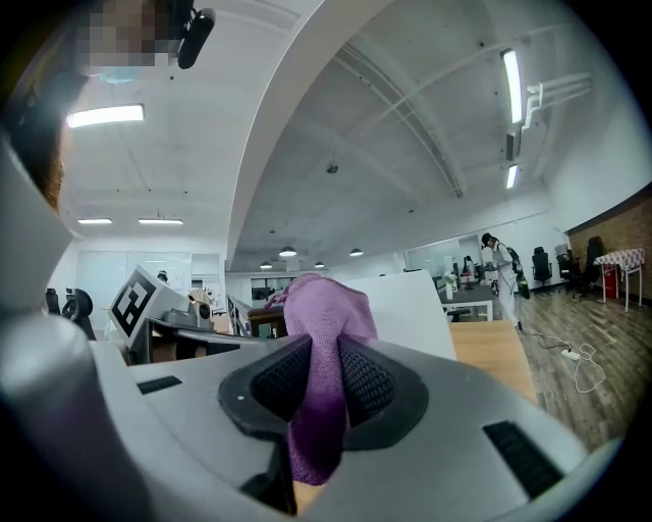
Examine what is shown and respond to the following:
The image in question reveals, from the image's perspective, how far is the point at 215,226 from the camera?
4.698 meters

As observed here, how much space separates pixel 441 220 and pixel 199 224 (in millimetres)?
8785

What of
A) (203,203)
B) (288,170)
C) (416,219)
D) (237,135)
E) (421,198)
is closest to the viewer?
(237,135)

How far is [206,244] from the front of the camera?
4447 mm

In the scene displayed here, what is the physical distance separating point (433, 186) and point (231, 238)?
5.611 meters

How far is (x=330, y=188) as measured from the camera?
13.000 ft

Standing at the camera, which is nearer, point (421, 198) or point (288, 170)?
point (288, 170)

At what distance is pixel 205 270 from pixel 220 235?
1.376 meters

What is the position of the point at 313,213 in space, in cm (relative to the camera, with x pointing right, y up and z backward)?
(-40.9, 167.8, -531.3)

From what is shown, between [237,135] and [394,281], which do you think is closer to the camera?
[394,281]

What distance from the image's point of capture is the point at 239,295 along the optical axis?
6123 millimetres

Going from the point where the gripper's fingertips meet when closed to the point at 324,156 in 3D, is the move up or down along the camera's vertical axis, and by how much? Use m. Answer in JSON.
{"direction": "up", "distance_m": 2.226}

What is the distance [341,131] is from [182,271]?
5713 millimetres

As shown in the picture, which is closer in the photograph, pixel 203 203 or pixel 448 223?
pixel 203 203

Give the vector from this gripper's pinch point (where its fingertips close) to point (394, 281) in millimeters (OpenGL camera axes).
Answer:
(98, 25, -83)

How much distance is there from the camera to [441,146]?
2.154 m

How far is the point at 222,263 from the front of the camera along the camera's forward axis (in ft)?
15.167

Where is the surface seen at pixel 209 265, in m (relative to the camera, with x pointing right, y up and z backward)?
(-4.063, -0.169, -4.674)

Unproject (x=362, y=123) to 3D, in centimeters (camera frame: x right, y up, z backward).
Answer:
(64.6, 236.7, -209.6)

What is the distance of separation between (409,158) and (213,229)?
20.386 ft

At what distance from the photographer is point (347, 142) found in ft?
8.222

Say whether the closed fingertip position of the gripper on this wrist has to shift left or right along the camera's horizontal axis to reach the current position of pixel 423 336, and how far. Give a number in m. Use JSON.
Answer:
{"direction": "right", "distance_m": 0.124}

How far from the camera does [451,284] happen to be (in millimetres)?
1550

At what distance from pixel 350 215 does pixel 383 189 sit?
70.65 inches

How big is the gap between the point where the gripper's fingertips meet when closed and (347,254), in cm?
693.8

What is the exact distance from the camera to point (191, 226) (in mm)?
4277

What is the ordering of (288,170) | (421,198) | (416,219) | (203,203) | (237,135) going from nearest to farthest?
1. (237,135)
2. (288,170)
3. (203,203)
4. (421,198)
5. (416,219)
